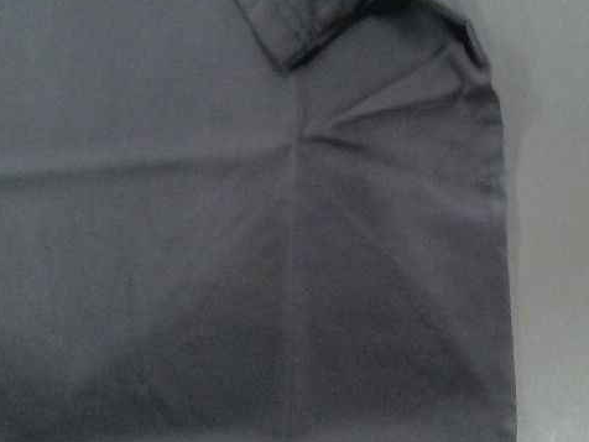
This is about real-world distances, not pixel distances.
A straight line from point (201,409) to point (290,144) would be 160mm long.
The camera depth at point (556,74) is 258mm.
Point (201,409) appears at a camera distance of 331mm.
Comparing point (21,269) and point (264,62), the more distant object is point (21,269).
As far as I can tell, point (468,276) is 279mm from the camera.
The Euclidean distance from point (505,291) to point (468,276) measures 19mm.
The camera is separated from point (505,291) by 273mm.
